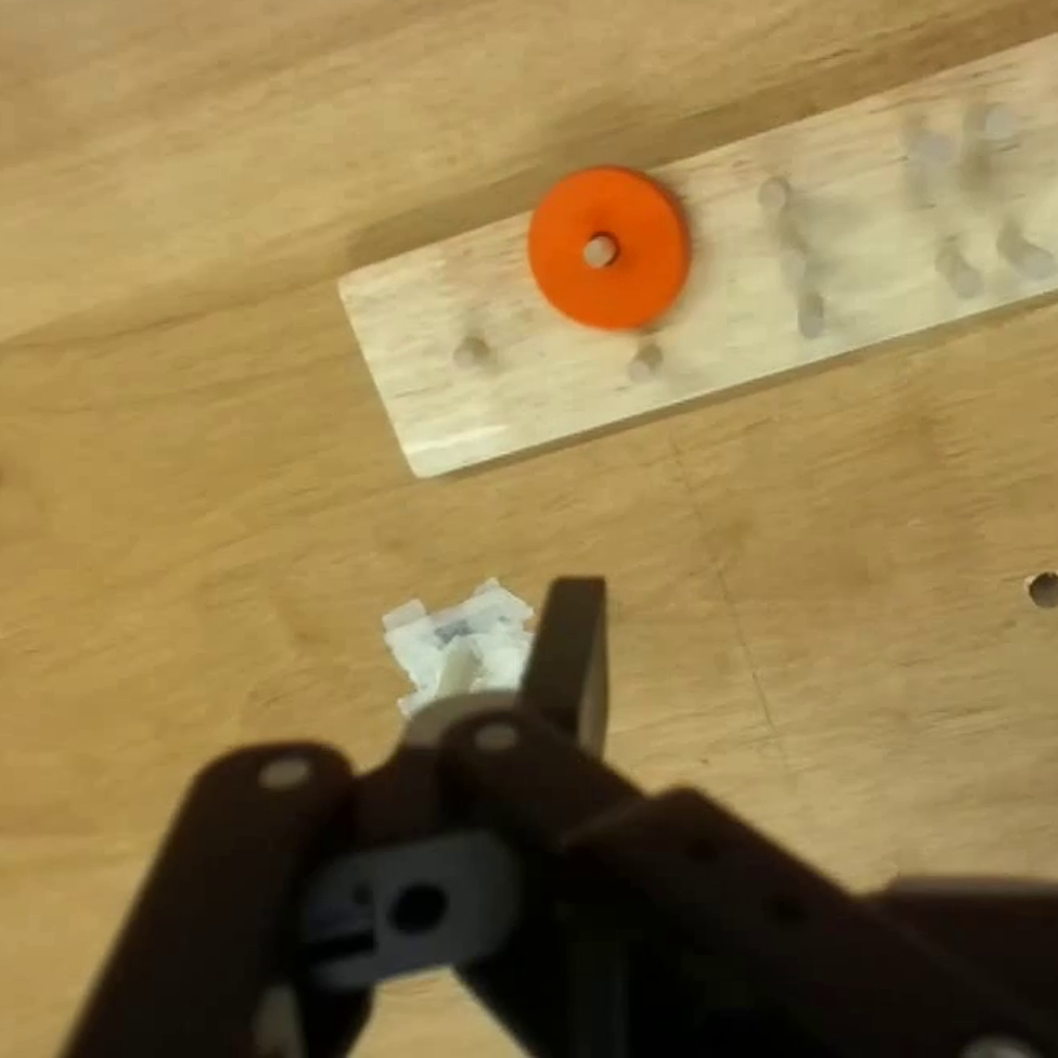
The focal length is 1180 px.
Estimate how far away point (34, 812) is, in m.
0.349
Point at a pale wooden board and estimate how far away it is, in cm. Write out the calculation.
Location: (528, 409)
Edges: (789, 124), (859, 351)
Size in the image = √((859 − 789)² + (351 − 124)²) = 238 px
Real size ≈ 5.4 cm
Distance = focal length × real size / size in the image = 1180 × 5.4 / 238 = 26.8 cm
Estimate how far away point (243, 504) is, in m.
0.315
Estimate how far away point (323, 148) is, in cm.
28.7
